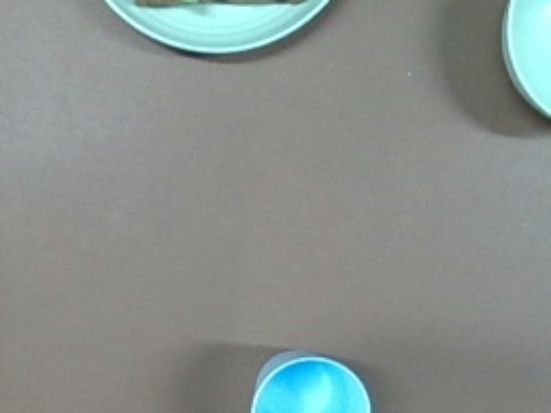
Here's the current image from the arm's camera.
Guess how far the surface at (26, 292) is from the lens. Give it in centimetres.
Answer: The depth is 58.8 centimetres.
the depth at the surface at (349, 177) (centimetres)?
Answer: 61.2 centimetres from the camera.
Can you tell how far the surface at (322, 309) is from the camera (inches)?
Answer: The surface at (322, 309) sits about 24.1 inches away.
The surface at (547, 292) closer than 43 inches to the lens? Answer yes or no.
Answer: Yes
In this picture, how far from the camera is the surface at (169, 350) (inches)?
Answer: About 23.6 inches from the camera.
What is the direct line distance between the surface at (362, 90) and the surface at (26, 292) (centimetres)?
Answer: Around 28.2 centimetres, point to point.
